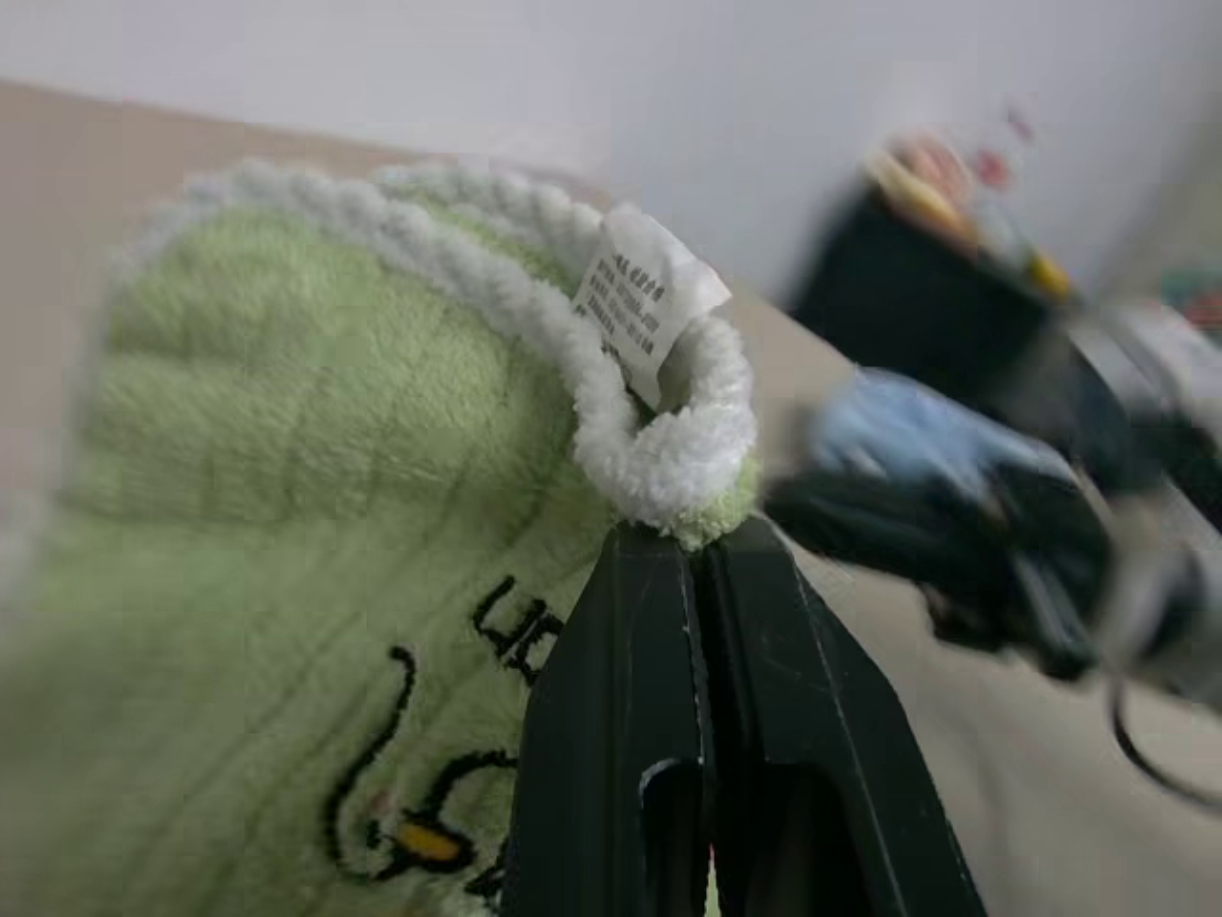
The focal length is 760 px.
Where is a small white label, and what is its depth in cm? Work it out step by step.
Position in the image: (648, 304)
Endpoints: (607, 347), (679, 239)
Span in pixels = √((679 - 607)² + (347 - 239)²) = 130 px
True span ≈ 1.8 cm
Depth = focal length · true span / span in pixels = 760 · 1.8 / 130 = 10.5 cm
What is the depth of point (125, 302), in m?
0.12
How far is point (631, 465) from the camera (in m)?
0.09
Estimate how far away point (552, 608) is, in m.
0.11
